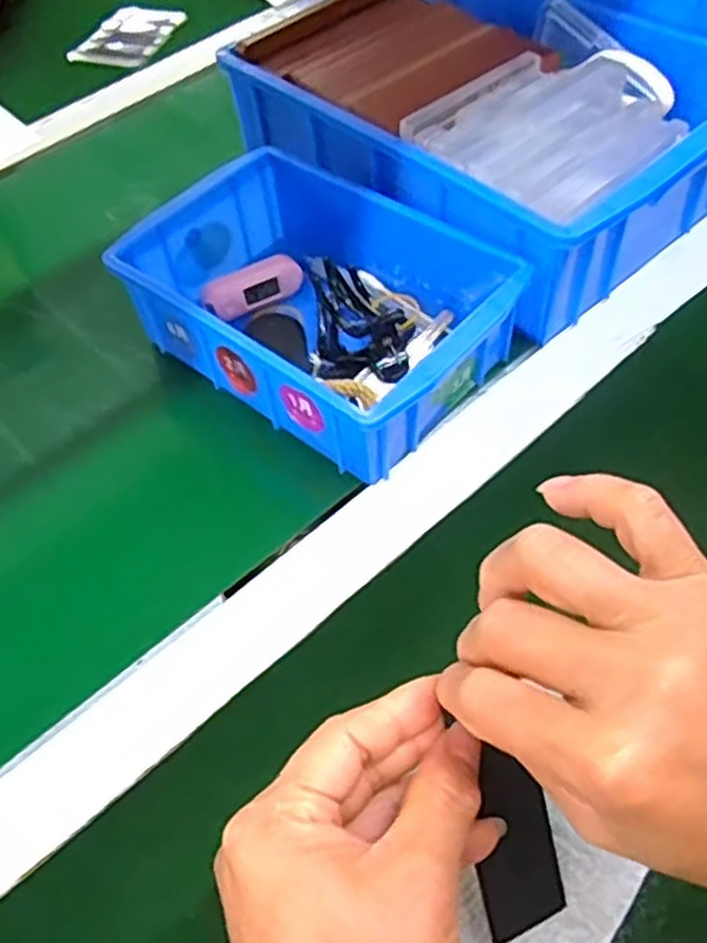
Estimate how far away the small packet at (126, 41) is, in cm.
70.1
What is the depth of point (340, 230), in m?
0.406
